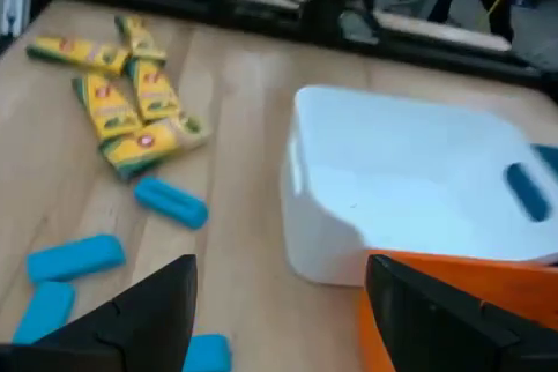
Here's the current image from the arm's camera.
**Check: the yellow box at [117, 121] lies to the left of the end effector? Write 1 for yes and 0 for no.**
1

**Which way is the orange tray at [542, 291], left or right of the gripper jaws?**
The answer is right.

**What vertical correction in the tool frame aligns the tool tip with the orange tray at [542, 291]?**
Move 3.5 in down.

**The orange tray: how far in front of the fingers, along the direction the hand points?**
4.7 in in the pointing direction.

